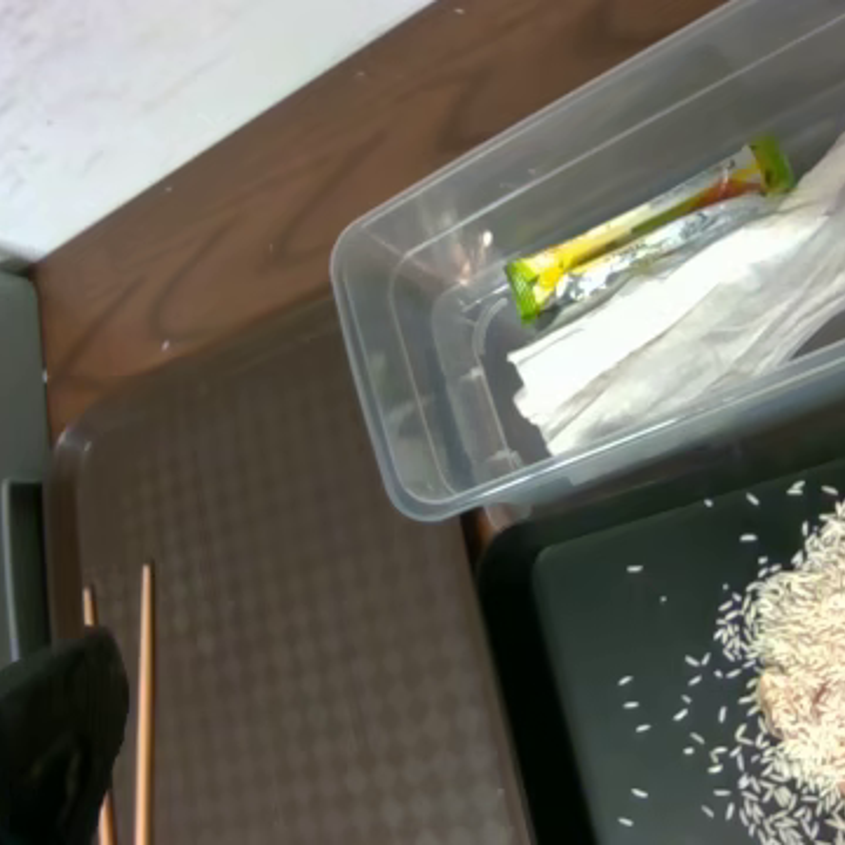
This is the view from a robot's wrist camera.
How far are the gripper fingertips from the black tray seen at (583, 630)? Report lengths in millimeters. Reply in plain English.
Answer:
Looks like 271 millimeters.
To point the jaws dead-on at the brown tray seen at (327, 717), how much should they move horizontally and vertically in the end effector's frame? Report lengths in millimeters. Reply in plain English.
Answer:
88 millimeters left and 237 millimeters down to line up with the brown tray seen at (327, 717).
lateral offset of the white napkin seen at (702, 325) from the gripper fingers? Report lengths in millimeters. Reply in plain English.
Answer:
Looks like 93 millimeters right.
What advance is still needed to bring the fingertips level with the brown tray seen at (327, 717)? Report lengths in millimeters. Reply in plain English.
Answer:
The brown tray seen at (327, 717): 226 millimeters.
